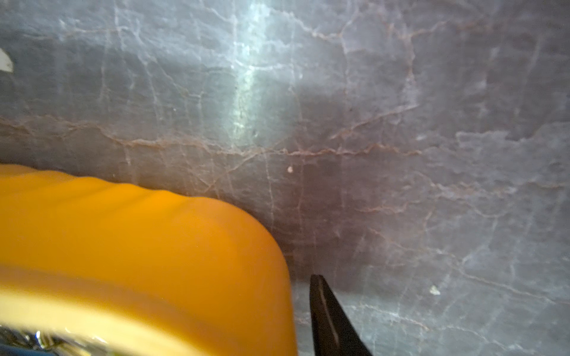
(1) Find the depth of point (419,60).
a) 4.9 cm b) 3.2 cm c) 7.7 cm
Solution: c) 7.7 cm
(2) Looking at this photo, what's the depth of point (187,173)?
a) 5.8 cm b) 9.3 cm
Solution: b) 9.3 cm
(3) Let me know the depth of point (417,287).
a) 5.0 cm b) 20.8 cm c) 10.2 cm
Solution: c) 10.2 cm
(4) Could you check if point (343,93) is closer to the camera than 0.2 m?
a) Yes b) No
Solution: a) Yes
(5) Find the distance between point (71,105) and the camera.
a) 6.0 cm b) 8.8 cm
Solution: b) 8.8 cm
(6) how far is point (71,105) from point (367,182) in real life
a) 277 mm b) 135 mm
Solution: b) 135 mm
